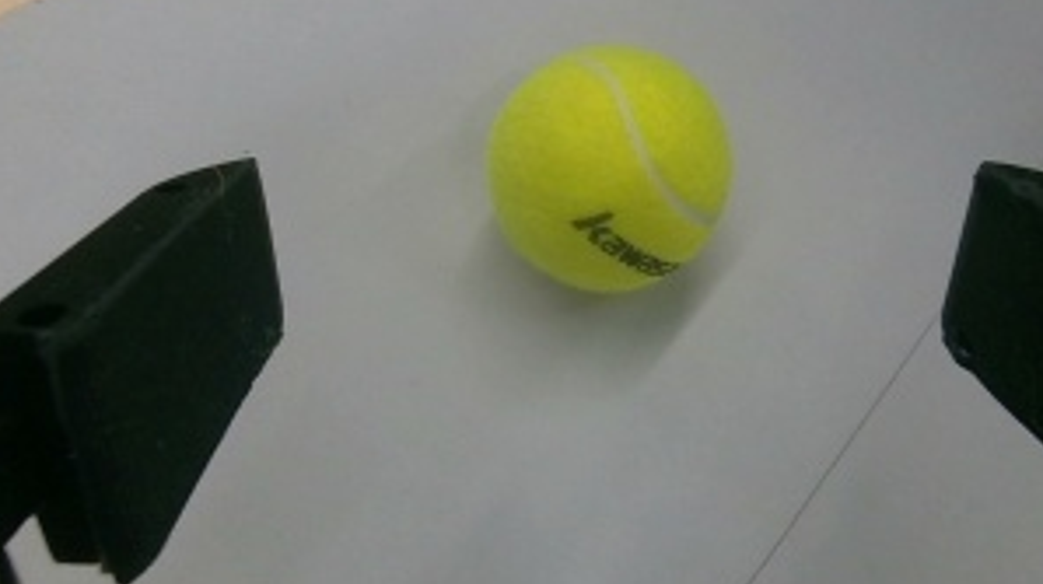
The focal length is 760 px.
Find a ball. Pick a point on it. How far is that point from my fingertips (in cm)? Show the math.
Where the fingertips would meet: at (597, 229), depth ~ 10.8 cm
Ball: at (610, 169), depth ~ 17.9 cm
Ahead = object depth - fingertip depth = 17.9 - 10.8 = 7.1 cm
Right of the fingertips ~ 0.6 cm
Down from the fingertips ~ -1.7 cm
Distance = sqrt(ahead**2 + right**2 + down**2) = sqrt(7.1**2 + 0.6**2 + (-1.7)**2) = 7.3 cm
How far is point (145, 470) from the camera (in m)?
0.070
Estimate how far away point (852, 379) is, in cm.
22.2
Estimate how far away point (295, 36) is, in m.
0.264
